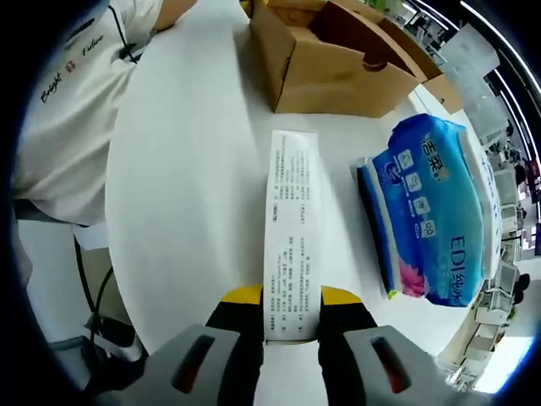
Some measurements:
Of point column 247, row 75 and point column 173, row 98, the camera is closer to point column 173, row 98.
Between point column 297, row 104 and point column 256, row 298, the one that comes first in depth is point column 256, row 298.
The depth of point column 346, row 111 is 0.183 meters.
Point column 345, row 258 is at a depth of 0.157 meters.
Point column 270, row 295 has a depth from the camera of 0.082 meters.
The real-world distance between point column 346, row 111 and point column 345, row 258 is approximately 0.166 meters.
